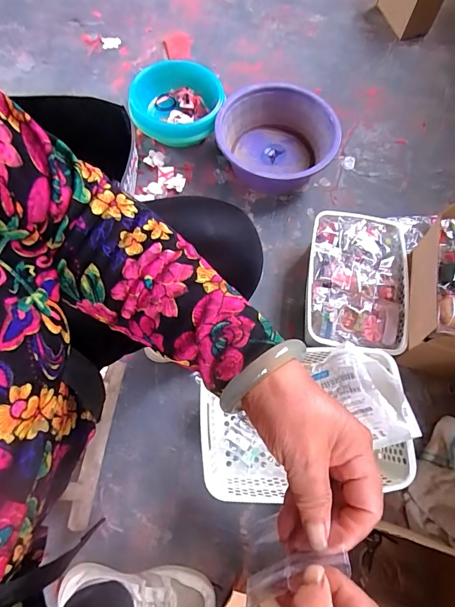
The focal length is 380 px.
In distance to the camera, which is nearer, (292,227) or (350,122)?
(292,227)

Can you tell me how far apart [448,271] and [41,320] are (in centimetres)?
63.3

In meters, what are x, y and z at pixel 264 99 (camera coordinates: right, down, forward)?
(0.097, -0.533, 0.969)

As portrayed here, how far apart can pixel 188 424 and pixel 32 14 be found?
1494 millimetres

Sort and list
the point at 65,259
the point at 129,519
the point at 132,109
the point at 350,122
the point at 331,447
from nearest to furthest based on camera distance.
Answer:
the point at 331,447, the point at 65,259, the point at 129,519, the point at 132,109, the point at 350,122

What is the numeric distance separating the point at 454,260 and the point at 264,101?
0.64m

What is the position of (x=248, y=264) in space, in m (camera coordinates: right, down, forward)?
(0.020, -0.039, 0.375)

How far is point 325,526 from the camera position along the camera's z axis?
0.775 ft

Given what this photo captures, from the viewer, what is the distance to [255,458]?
621 millimetres

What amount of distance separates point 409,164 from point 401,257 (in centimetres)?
35.7

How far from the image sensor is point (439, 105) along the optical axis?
1044 mm

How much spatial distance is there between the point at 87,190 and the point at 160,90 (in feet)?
3.00

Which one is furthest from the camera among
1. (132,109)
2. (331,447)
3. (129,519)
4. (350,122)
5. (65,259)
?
(350,122)

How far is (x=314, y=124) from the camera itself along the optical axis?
930 millimetres

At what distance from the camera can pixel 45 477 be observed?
0.31m

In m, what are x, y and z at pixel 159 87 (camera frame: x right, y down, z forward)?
(-0.192, -0.610, 1.047)

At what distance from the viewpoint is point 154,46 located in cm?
118.4

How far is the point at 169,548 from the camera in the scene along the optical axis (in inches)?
26.50

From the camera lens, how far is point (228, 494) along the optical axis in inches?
20.80

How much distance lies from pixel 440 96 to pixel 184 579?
4.354 ft

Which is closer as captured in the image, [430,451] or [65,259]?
[65,259]

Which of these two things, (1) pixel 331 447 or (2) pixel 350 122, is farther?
(2) pixel 350 122

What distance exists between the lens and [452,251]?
648 mm
